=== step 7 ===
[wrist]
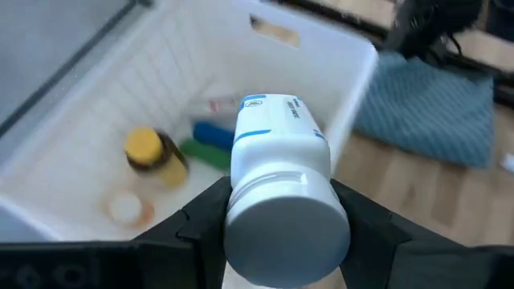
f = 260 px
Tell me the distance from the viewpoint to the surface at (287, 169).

7.8 cm

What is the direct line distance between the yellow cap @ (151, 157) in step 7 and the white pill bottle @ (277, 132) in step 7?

32.0 cm

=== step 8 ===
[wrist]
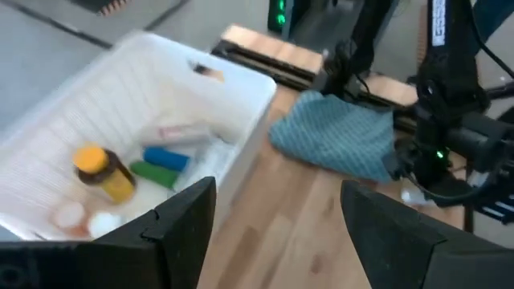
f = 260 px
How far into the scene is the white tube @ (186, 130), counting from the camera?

58.3 cm

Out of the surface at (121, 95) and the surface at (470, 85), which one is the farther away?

the surface at (121, 95)

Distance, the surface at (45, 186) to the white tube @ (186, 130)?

26.7 cm

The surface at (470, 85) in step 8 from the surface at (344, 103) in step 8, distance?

28.8 cm

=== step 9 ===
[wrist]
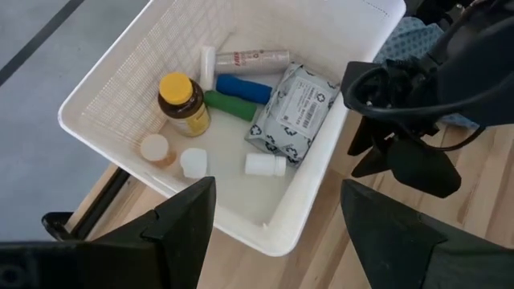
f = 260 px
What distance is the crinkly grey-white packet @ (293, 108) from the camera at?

48.0 cm

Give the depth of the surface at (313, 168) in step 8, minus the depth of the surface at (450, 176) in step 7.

11.7 cm

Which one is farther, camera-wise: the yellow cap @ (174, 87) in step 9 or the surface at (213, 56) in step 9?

the surface at (213, 56) in step 9

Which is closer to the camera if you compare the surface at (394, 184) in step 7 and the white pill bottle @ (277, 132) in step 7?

the white pill bottle @ (277, 132) in step 7

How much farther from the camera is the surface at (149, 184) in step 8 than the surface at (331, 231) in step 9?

8.1 cm

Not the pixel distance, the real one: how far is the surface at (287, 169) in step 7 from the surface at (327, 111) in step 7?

40.6 cm

